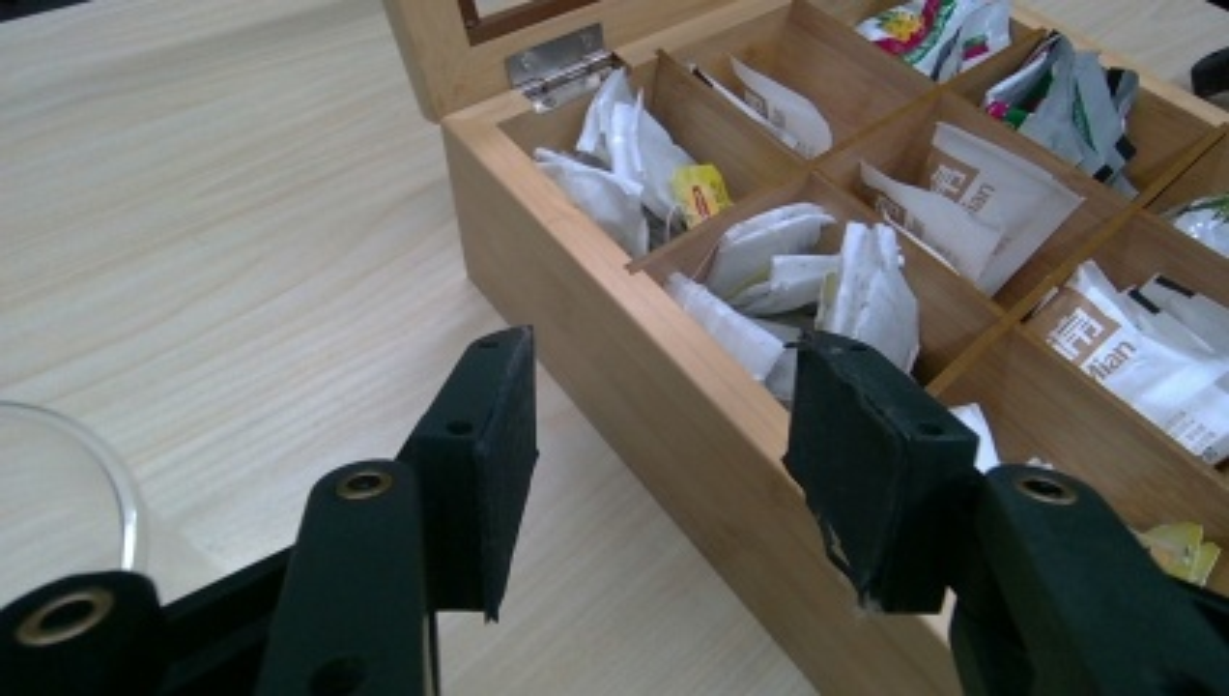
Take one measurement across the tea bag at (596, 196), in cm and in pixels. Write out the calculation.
Physical size ≈ 1.3 cm
Edge pixels: (584, 209), (616, 175)
Apparent size = √((616 − 584)² + (209 − 175)²) = 47 px
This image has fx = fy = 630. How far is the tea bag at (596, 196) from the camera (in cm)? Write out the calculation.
Depth = focal length × physical size / apparent size = 630 × 1.3 / 47 = 17.4 cm
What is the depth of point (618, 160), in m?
0.19
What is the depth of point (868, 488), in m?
0.08
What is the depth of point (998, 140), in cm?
20.8
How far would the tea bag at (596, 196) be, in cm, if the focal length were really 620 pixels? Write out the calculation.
Depth = focal length × physical size / apparent size = 620 × 1.3 / 47 = 17.1 cm
